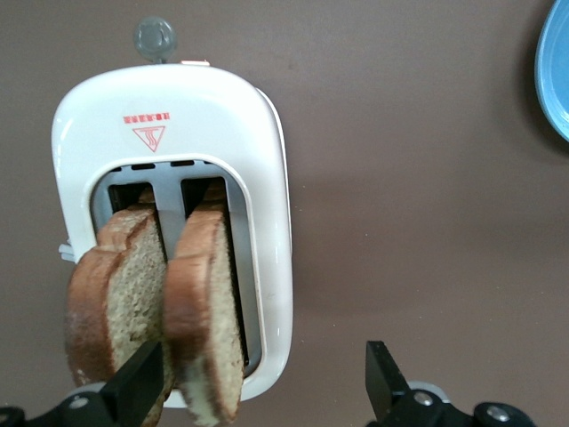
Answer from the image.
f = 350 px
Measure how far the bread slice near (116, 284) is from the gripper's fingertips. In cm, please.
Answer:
~7.4 cm.
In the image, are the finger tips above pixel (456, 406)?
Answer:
Yes.
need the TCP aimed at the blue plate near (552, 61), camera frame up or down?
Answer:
Up.
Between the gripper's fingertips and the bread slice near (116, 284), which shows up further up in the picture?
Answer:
The bread slice near (116, 284).
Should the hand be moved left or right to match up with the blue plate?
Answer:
Right.
